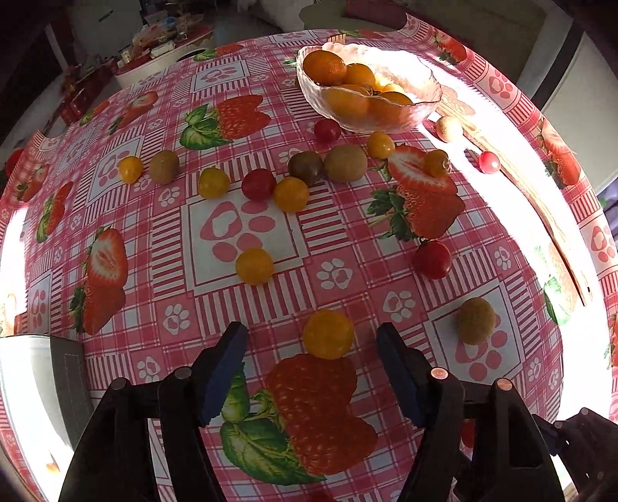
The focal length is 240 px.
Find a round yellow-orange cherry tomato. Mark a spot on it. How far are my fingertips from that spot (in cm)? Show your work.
Where the fingertips would meet: at (311, 325), depth ≈ 13.1 cm
Round yellow-orange cherry tomato: at (329, 331), depth ≈ 10.4 cm
Ahead = object depth - fingertip depth = 10.4 - 13.1 = -2.7 cm
Right of the fingertips ≈ 0.8 cm
Down from the fingertips ≈ -0.4 cm
Distance = sqrt(ahead^2 + right^2 + down^2) = sqrt((-2.7)^2 + 0.8^2 + (-0.4)^2) = 2.8 cm
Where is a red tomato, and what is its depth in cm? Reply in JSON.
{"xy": [258, 185], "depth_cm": 13.4}
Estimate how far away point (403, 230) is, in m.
0.141
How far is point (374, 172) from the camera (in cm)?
15.6
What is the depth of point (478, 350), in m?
0.115
